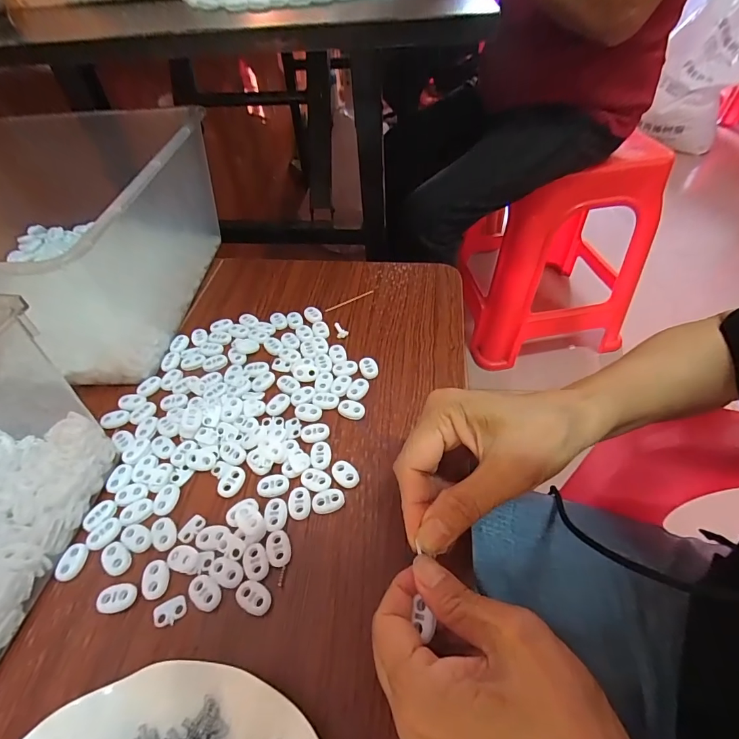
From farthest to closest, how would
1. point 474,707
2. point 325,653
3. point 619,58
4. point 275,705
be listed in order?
1. point 619,58
2. point 325,653
3. point 275,705
4. point 474,707

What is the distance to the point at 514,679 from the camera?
0.155 meters

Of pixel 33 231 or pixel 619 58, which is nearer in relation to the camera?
pixel 33 231

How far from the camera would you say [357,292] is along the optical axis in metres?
0.433

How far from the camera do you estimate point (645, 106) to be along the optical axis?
0.655 m

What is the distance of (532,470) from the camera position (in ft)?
0.669

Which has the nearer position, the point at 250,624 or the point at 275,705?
the point at 275,705

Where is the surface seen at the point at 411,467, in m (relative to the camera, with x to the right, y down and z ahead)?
(0.023, 0.055, 0.222)

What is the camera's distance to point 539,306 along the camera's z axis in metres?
1.282

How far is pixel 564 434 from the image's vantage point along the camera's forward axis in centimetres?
21.5

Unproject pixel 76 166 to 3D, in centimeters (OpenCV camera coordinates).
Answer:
(-34.6, -24.0, 47.1)

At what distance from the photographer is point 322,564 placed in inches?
10.19

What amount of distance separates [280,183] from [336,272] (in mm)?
1520

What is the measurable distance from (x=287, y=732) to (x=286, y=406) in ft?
0.676

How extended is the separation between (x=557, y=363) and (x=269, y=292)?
845mm

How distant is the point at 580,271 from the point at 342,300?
3.384ft

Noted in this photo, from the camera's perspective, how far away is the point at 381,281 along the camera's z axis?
45.0cm

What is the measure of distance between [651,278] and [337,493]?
200.0 cm

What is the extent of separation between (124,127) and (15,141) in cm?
11.8

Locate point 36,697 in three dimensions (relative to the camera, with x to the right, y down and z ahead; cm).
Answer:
(-18.8, 18.5, 22.6)

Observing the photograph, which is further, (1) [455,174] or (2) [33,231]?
(1) [455,174]

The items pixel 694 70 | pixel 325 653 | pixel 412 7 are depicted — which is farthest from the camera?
pixel 694 70

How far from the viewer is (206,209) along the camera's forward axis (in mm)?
493
